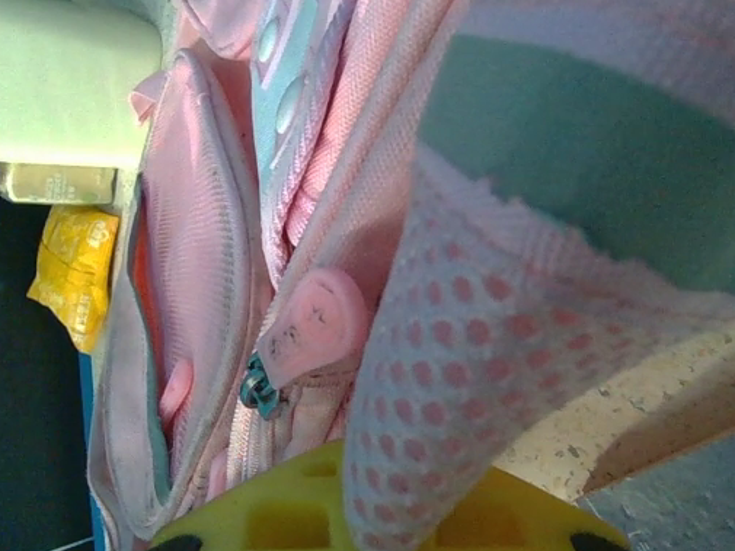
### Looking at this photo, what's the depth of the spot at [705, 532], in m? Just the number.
0.170

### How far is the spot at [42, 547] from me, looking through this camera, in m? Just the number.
0.610

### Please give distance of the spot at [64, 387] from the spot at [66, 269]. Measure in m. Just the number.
0.190

